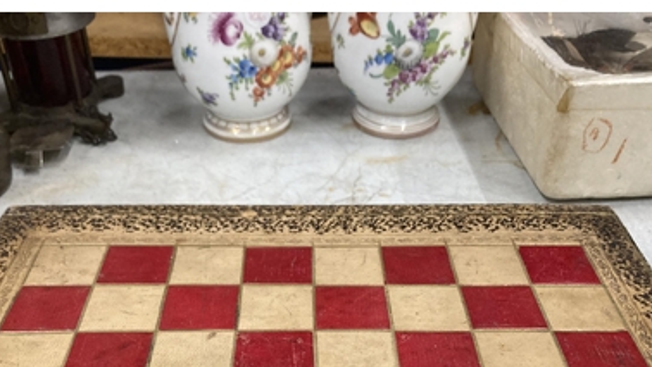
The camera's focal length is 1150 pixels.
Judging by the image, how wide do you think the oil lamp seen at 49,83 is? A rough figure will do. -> approximately 90 mm
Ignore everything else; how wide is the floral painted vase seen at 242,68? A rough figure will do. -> approximately 116 mm
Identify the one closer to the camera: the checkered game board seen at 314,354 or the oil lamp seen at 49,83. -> the checkered game board
